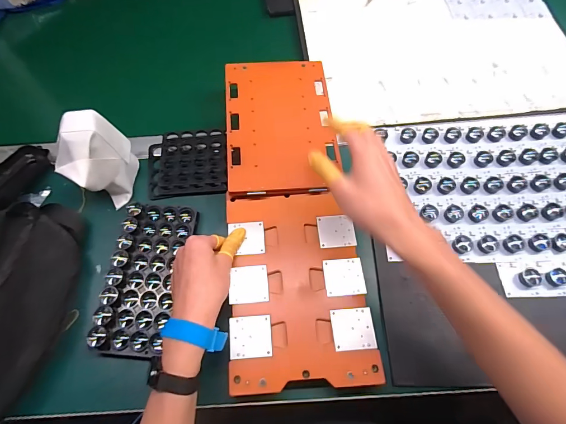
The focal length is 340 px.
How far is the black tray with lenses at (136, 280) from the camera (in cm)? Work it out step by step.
Endpoints: (163, 207), (119, 357)
Real size ≈ 20.5 cm
Size in the image = sqrt((163 - 119)^2 + (357 - 207)^2) = 156 px
Distance = focal length * real size / size in the image = 340 * 20.5 / 156 = 44.7 cm
